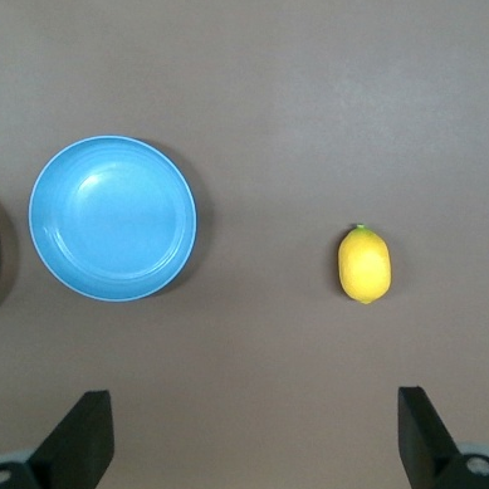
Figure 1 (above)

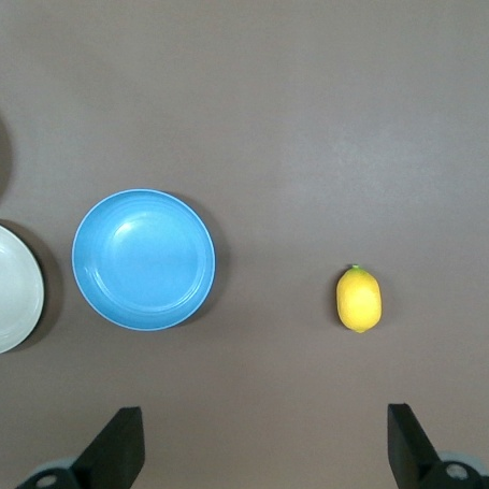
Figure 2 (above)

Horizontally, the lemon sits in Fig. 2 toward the right.
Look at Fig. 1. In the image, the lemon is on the right.
